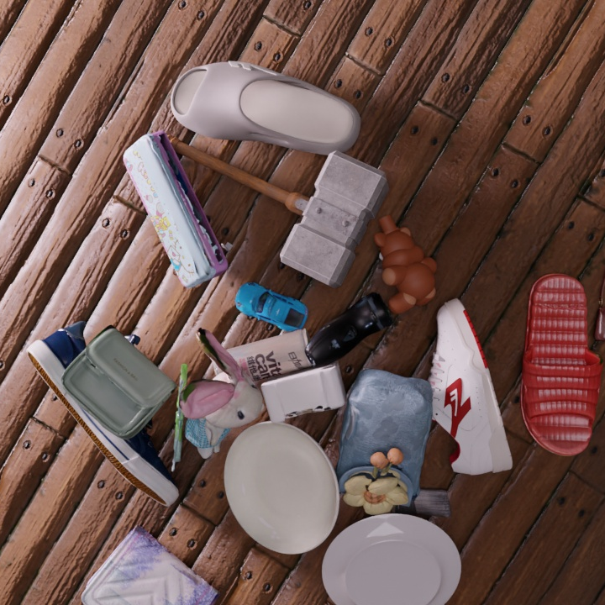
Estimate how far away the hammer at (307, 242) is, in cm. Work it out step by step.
Edge pixels: (171, 140), (362, 235)
Physical span across the view ≈ 29.3 cm
Span in the image = √((362 - 171)² + (235 - 140)²) = 213 px
Focal length ≈ 770 px
Depth = focal length · physical span / span in the image = 770 · 29.3 / 213 = 105.9 cm
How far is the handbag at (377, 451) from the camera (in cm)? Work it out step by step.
Edge pixels: (393, 373), (368, 514)
Physical span across the view ≈ 18.9 cm
Span in the image = √((393 - 368)² + (514 - 373)²) = 143 px
Depth = focal length · physical span / span in the image = 770 · 18.9 / 143 = 101.8 cm
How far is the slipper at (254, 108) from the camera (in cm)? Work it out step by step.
Edge pixels: (170, 94), (361, 122)
Physical span across the view ≈ 26.1 cm
Span in the image = √((361 - 170)² + (122 - 94)²) = 193 px
Depth = focal length · physical span / span in the image = 770 · 26.1 / 193 = 104.1 cm
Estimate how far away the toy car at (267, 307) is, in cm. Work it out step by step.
Edge pixels: (236, 293), (306, 321)
Physical span across the view ≈ 10.5 cm
Span in the image = √((306 - 236)² + (321 - 293)²) = 75 px
Depth = focal length · physical span / span in the image = 770 · 10.5 / 75 = 107.8 cm
